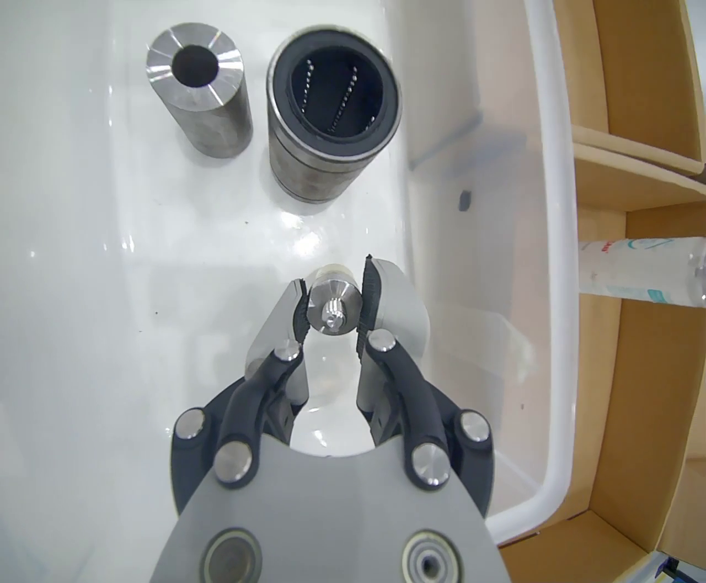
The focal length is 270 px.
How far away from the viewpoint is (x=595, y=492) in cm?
24.4

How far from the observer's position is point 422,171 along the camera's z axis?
160 millimetres

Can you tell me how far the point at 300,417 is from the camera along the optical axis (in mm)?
172

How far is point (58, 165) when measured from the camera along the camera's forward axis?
118mm

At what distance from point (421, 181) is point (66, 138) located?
192 mm

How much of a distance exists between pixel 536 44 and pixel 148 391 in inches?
9.56

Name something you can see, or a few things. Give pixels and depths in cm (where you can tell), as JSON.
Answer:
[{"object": "plain steel sleeve", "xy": [199, 91], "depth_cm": 10.3}, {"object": "black inner ring", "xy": [331, 113]}, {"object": "clear plastic bin", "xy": [551, 231]}, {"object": "white bottle", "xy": [641, 271]}]

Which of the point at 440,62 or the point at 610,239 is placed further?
the point at 610,239

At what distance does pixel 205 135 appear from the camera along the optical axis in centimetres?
12.5

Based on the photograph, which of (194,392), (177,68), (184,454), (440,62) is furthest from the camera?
(194,392)

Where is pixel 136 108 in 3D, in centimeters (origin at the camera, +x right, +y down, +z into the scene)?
(-11.6, -9.6, 13.9)

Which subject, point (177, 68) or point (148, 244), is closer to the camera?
point (177, 68)

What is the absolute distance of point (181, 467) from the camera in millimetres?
61

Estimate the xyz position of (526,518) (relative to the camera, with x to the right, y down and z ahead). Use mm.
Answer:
(73, 96, 97)

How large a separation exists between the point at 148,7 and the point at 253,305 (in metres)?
0.184

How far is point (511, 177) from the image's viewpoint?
0.102m

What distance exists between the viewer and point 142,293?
146 millimetres

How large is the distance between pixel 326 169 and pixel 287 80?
0.033 metres
